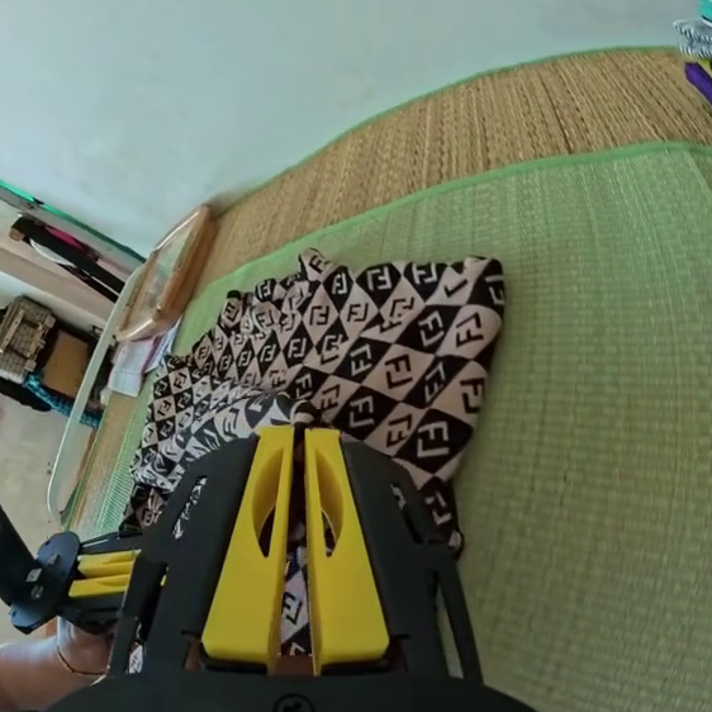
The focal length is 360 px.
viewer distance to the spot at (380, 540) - 0.073 metres
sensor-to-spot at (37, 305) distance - 1.801 metres
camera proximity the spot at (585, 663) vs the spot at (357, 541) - The spot at (357, 541)
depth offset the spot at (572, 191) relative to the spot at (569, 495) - 0.104 metres
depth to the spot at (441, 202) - 0.410 metres
